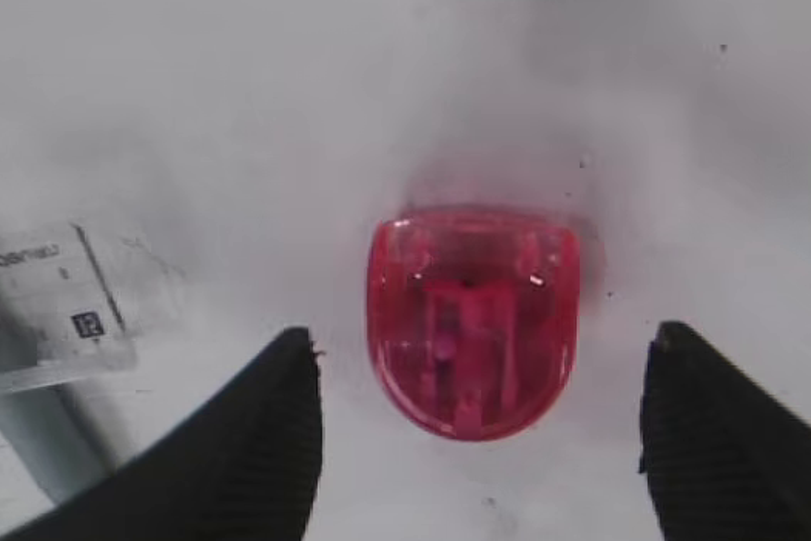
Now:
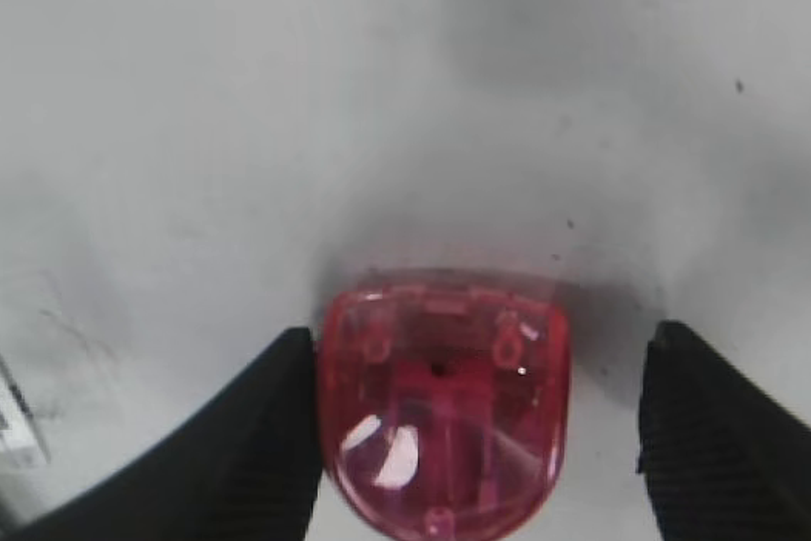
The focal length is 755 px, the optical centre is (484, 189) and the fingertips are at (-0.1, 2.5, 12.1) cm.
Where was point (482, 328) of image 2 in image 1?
[506, 246]
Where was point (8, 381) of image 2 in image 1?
[106, 294]
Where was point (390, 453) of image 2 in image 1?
[427, 351]
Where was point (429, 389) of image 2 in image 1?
[460, 298]
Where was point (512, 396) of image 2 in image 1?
[531, 305]
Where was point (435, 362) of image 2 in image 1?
[465, 277]
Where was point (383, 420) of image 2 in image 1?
[421, 322]
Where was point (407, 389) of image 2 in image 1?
[441, 297]
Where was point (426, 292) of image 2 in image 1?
[457, 218]
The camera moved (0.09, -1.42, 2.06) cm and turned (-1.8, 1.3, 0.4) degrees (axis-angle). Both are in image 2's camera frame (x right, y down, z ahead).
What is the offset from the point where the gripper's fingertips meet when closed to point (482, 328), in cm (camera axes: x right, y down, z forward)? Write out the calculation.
Match in image 1: (506, 246)
Lens distortion: small
Corrected for the turn = (506, 246) rotated by (1.8, -1.3, -0.4) degrees = (489, 222)
Disparity in y = 222 − 328 = -106 px
Pixels from centre = 222 − 189 = 33 px
Depth = (focal length × move down − pixels from centre × move ahead) / disparity = (755 × (-1.42) − 33 × 2.06) / (-106) = (-1072.1 − 67.98) / (-106) = -1140.08 / (-106) = 10.8 cm
Right of the camera = (x − centre x) × depth / focal length = (482 − 484) × 10.8 / 755 = 0.0 cm
Down from the camera = (y − centre y) × depth / focal length = (328 − 189) × 10.8 / 755 = 2.0 cm
From the fingertips = (right, down, depth) − fingertips = (0.0, 2.0, 10.8) − (-0.1, 2.5, 12.1) = (0.1, -0.5, -1.3) cm
Is that point where the fingertips would close? maybe
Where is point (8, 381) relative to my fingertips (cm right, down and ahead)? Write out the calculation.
Match in image 1: (106, 294)
Lens distortion: small
Corrected for the turn = (106, 294) rotated by (1.8, -1.3, -0.4) degrees = (87, 274)
Disparity in y = 274 − 381 = -107 px
Pixels from centre = 274 − 189 = 85 px
Depth = (focal length × move down − pixels from centre × move ahead) / disparity = (755 × (-1.42) − 85 × 2.06) / (-107) = (-1072.1 − 175.1) / (-107) = -1247.2 / (-107) = 11.7 cm
Right of the camera = (x − centre x) × depth / focal length = (8 − 484) × 11.7 / 755 = -7.4 cm
Down from the camera = (y − centre y) × depth / focal length = (381 − 189) × 11.7 / 755 = 3.0 cm
From the fingertips = (right, down, depth) − fingertips = (-7.4, 3.0, 11.7) − (-0.1, 2.5, 12.1) = (-7.3, 0.5, -0.4) cm
Is that point where the fingertips would close? no
